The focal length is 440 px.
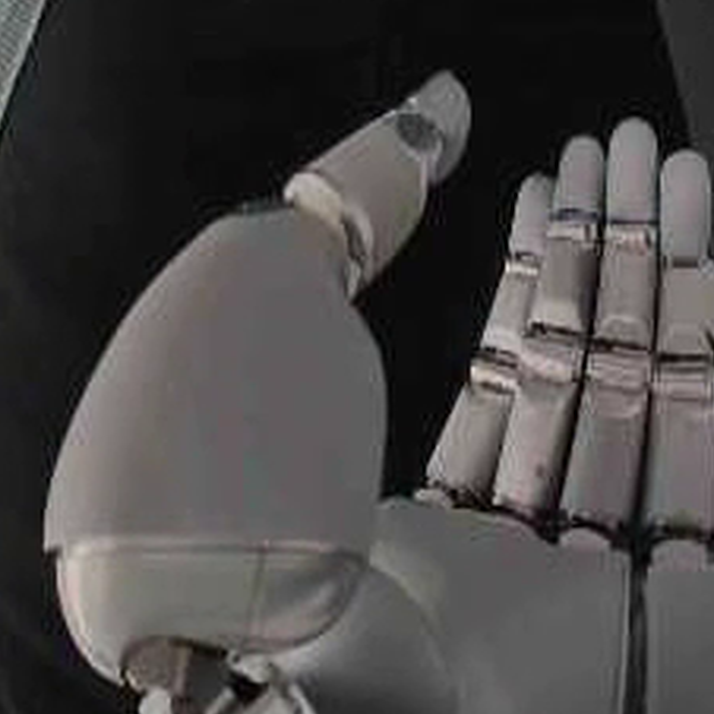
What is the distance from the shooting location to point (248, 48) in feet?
2.636

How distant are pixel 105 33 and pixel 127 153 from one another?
1.475ft

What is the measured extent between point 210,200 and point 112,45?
635mm

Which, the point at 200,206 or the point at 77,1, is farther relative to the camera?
the point at 77,1

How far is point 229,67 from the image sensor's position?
810 mm

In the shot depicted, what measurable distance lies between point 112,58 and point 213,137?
19.90 inches

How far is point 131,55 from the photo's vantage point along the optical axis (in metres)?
0.923

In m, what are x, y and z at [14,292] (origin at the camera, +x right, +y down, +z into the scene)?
(-0.871, -0.088, 0.903)

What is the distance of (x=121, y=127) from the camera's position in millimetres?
880

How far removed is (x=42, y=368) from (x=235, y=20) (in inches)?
30.05

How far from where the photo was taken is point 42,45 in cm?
110.5

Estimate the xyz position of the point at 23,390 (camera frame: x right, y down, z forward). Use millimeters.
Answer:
(-765, 94, 841)

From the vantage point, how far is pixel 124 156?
0.858 metres

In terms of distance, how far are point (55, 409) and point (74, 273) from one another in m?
0.239

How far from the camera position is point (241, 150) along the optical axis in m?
0.759

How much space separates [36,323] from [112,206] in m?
0.296

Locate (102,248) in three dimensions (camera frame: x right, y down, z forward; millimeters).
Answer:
(-550, -165, 831)

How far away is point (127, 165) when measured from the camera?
84.9cm

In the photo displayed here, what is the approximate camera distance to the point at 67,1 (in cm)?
111.7
